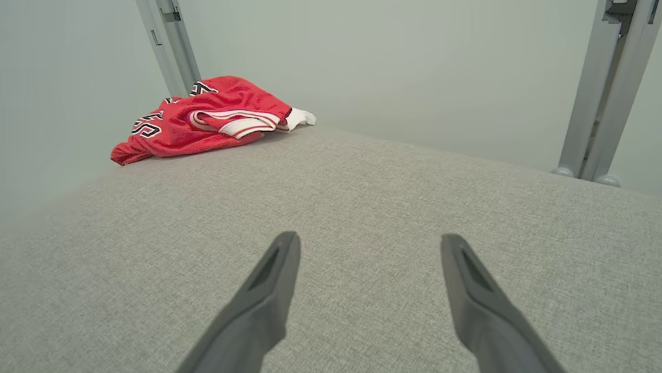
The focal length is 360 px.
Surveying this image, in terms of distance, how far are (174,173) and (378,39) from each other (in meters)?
0.469

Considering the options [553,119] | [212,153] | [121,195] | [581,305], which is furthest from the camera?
[553,119]

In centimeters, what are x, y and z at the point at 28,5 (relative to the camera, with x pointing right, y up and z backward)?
(-59.1, 35.4, -73.6)

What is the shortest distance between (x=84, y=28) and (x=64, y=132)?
0.754ft

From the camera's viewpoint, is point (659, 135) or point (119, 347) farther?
point (659, 135)

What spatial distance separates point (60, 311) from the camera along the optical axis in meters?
0.263

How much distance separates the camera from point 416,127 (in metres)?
0.735

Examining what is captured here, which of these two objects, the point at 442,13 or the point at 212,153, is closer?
the point at 212,153

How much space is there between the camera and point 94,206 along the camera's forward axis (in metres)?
0.392

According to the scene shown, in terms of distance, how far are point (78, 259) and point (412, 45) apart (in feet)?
1.975

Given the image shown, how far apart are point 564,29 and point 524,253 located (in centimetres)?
44.3

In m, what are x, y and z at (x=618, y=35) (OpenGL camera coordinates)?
(0.405, 0.214, -0.477)

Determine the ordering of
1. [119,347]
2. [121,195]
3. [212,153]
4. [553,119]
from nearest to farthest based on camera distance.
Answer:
[119,347] < [121,195] < [212,153] < [553,119]

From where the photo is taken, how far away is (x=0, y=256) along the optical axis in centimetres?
34.4

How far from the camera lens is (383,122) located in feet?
2.556

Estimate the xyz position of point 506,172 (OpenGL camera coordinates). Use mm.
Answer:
(182, 15, -361)

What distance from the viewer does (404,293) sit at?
220 mm

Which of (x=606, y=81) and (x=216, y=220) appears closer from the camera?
(x=216, y=220)

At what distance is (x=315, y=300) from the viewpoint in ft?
0.744

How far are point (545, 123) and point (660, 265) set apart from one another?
42.7 cm

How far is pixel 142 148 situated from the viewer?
0.492m

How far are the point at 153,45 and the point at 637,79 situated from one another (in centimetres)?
101.7

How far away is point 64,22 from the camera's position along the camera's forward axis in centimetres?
78.9
